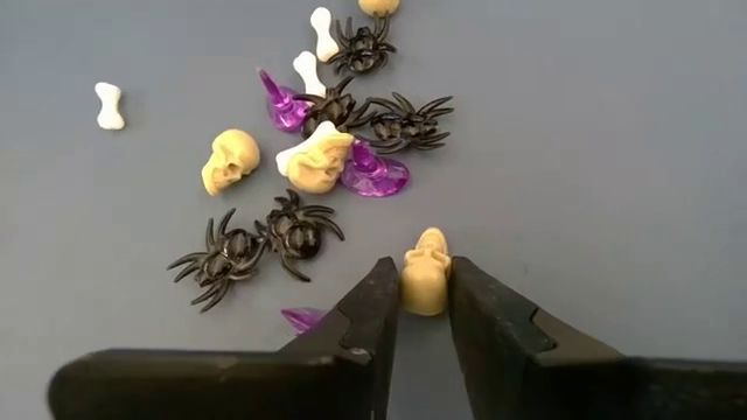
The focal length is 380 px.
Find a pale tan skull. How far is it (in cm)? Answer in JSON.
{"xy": [426, 271], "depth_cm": 9.7}
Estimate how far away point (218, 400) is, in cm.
3.6
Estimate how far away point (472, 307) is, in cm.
8.1
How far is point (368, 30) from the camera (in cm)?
14.6
